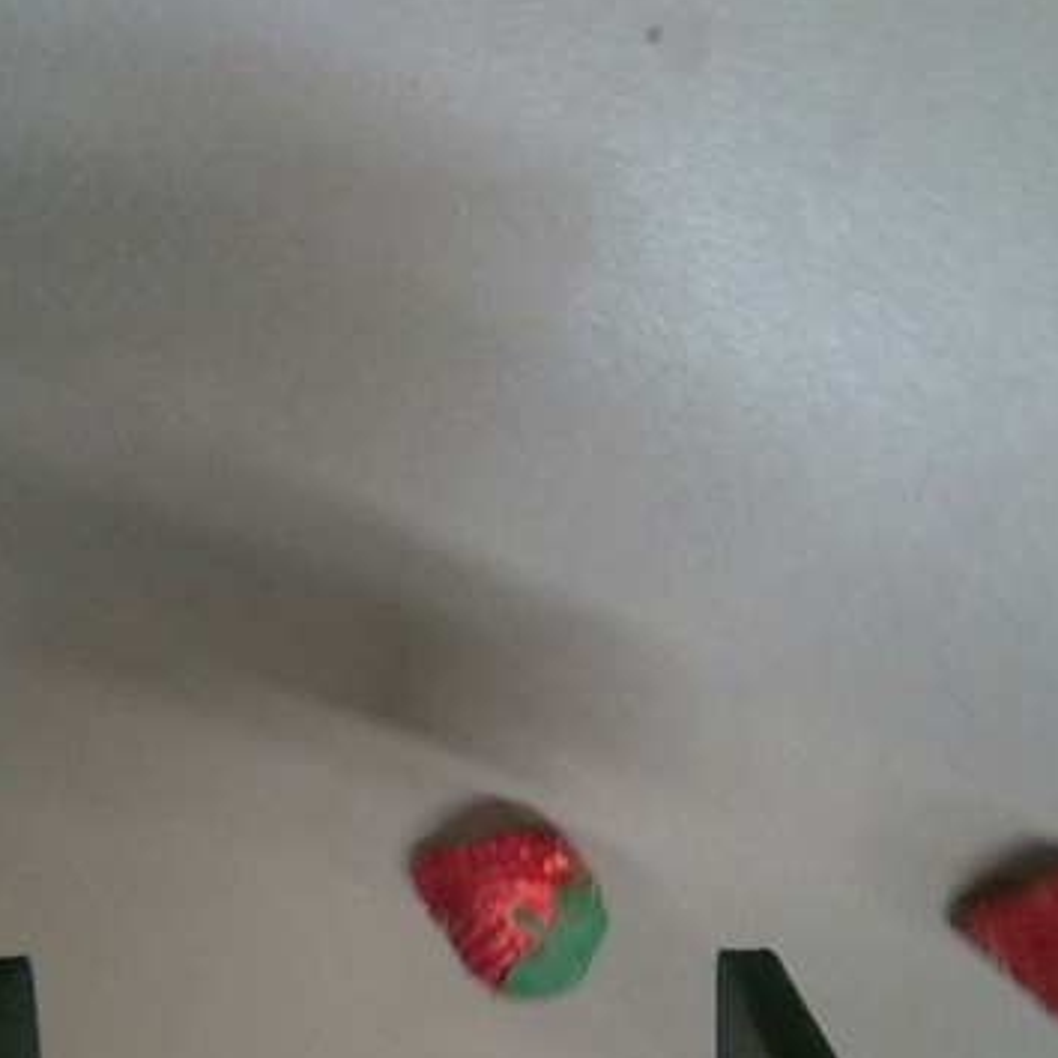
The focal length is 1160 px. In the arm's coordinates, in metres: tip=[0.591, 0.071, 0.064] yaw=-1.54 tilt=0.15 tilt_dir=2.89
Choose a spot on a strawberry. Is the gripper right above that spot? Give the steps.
Strawberry: at (518, 907)
Going straight down, the gripper lands at: (411, 769)
Offset right in the picture ≈ 0.020 m
Offset up in the picture ≈ -0.022 m
Picture right, in the arm's axes = (cos(yaw), sin(yaw)) = (cos(-1.54), sin(-1.54)) = (0.031, -1.000)
Picture up, in the arm's axes = (-sin(yaw), cos(yaw)) = (1.000, 0.031)
Move = offset right × picture right + offset up × picture up = 0.020 × (0.031, -1.000) + (-0.022) × (1.000, 0.031) = (-0.021, -0.021) m
Goal = tip + move = (0.591, 0.071) + (-0.021, -0.021) = (0.570, 0.050) m
Length of the move = √((-0.021)² + (-0.021)²) = 0.030 m
Lined up (within 0.02 m)? 0.030 ≥ 0.02, so no
